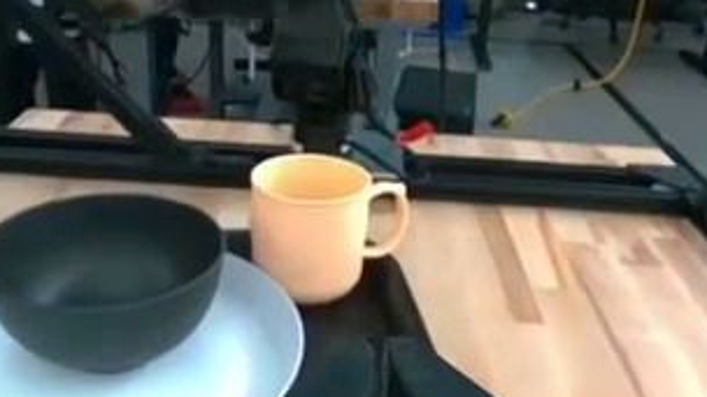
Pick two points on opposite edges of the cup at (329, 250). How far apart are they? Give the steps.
Real size ≈ 10.9 cm
Edge pixels: (329, 156), (329, 302)
Size in the image = 302 − 156 = 146 px
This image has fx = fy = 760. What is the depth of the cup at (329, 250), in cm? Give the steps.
Depth = focal length × real size / size in the image = 760 × 10.9 / 146 = 56.7 cm
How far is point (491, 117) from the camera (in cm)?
335.2
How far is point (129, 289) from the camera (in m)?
0.507
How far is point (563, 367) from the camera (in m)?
0.514
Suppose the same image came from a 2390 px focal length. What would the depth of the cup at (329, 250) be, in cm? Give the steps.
Depth = focal length × real size / size in the image = 2390 × 10.9 / 146 = 178.4 cm
